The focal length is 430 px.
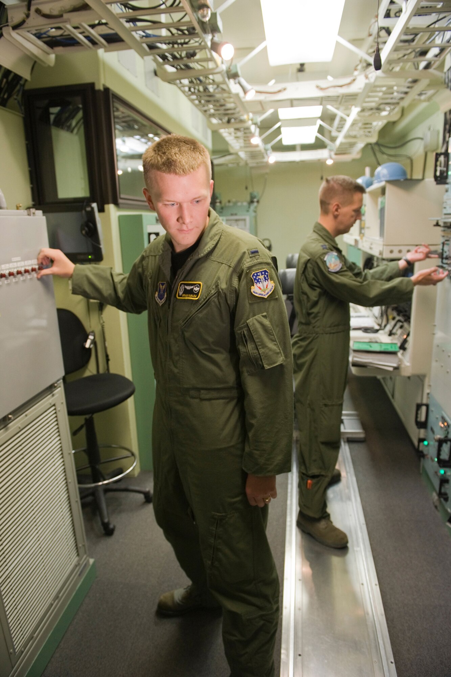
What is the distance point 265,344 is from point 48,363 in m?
0.98

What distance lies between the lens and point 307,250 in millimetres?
2240

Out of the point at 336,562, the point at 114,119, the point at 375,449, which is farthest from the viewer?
the point at 375,449

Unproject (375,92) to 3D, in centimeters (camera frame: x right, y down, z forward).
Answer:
(109, -178, 312)

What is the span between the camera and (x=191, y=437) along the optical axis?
1365 millimetres

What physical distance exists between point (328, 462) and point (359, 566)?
51 centimetres

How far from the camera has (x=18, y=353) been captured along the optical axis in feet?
5.03

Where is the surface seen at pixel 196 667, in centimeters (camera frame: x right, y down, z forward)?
(-11, 128, 168)

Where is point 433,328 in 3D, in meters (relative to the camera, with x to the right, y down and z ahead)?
(1.36, -0.07, 2.81)

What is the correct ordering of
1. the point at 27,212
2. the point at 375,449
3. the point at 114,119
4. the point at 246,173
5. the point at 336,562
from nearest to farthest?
1. the point at 27,212
2. the point at 336,562
3. the point at 114,119
4. the point at 375,449
5. the point at 246,173

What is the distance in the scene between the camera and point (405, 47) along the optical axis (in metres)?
2.12

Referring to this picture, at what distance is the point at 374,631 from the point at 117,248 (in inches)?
93.7

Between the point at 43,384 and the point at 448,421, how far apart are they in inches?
80.7

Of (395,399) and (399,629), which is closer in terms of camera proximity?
(399,629)

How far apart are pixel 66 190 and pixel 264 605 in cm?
250

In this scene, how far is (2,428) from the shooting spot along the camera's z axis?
4.88 ft

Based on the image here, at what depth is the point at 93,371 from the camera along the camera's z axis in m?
2.89

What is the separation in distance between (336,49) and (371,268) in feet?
7.41

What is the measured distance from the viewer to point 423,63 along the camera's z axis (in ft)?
8.19

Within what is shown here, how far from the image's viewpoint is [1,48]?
1928 mm

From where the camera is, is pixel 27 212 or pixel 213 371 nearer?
pixel 213 371

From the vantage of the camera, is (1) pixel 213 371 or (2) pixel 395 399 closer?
(1) pixel 213 371

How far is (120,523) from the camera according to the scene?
2.59 meters
